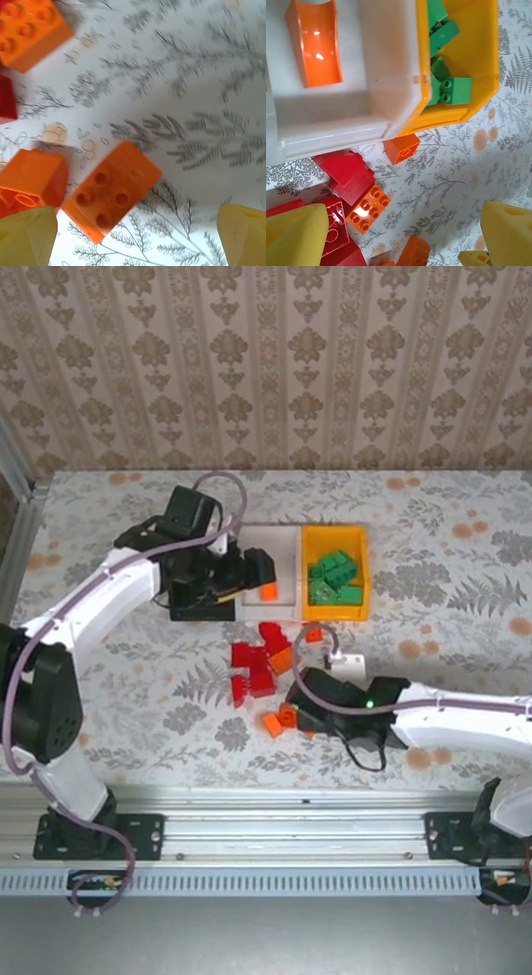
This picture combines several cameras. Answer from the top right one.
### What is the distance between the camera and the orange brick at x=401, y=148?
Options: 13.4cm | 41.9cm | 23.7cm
23.7cm

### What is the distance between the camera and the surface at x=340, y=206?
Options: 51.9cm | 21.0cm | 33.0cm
21.0cm

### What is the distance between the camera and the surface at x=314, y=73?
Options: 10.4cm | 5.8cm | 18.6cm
18.6cm

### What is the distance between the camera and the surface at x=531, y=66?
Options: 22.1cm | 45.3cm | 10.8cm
45.3cm

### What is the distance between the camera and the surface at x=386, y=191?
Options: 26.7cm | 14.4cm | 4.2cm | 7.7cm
26.7cm

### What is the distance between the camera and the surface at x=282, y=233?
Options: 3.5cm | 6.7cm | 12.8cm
6.7cm

